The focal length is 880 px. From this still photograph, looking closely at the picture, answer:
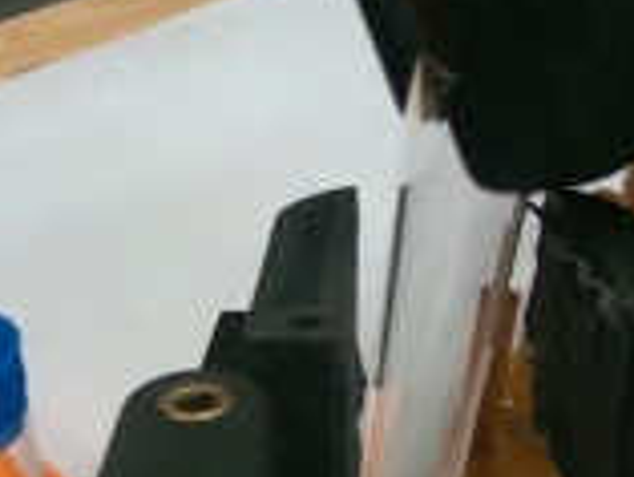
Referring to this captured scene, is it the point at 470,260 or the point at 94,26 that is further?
the point at 94,26

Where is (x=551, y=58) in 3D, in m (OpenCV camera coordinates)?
(0.019, -0.015, 0.070)

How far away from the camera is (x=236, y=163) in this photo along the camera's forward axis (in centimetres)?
39.7

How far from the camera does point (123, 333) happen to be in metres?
0.31

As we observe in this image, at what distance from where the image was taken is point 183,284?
0.33 metres

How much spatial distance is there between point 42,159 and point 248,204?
0.316 feet

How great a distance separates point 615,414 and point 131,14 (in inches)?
21.09

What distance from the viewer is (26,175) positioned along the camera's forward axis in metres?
0.38

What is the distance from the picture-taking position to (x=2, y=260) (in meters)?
0.34

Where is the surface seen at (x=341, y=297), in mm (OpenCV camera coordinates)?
(2, 5, 81)

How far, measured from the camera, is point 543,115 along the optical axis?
73mm

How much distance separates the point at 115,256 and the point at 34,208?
4.8 cm

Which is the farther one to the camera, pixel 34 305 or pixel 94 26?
pixel 94 26

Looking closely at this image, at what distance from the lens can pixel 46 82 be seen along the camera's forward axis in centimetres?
44.9

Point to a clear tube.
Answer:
(430, 357)

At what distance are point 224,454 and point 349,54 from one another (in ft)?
1.46

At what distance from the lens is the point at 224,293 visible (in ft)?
1.07
